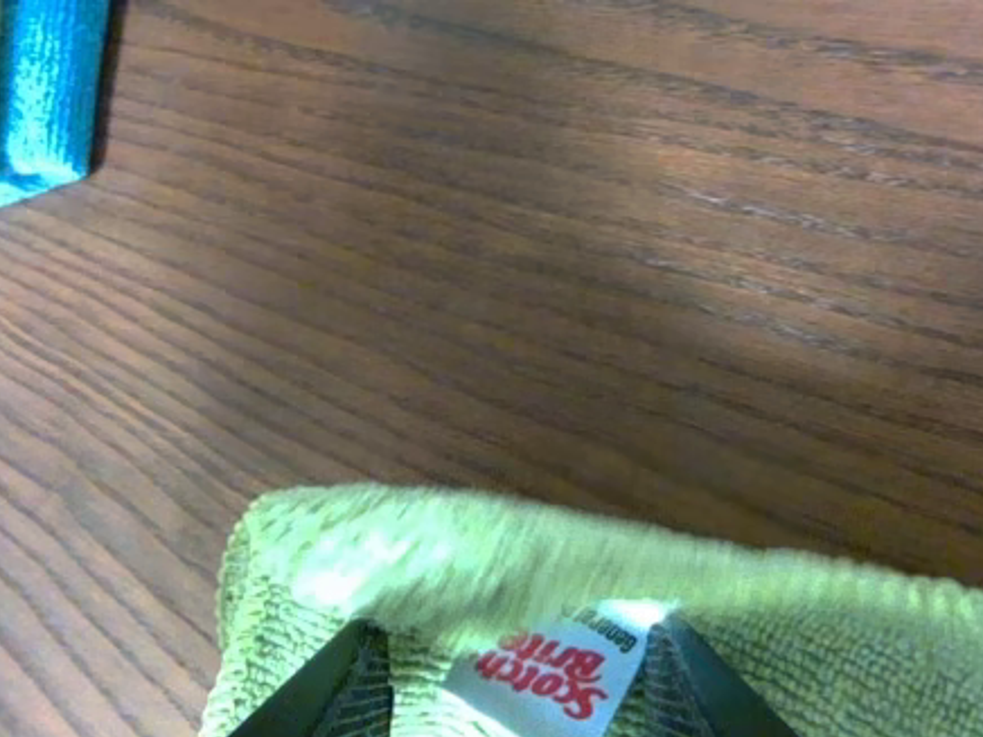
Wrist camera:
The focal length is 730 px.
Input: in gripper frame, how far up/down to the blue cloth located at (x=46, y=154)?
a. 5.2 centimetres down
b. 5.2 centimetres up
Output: b
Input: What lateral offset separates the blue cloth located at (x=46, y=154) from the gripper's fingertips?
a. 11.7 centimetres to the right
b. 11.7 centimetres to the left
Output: b
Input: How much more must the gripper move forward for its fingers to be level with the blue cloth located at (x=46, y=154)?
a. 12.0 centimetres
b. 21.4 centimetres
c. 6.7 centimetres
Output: a
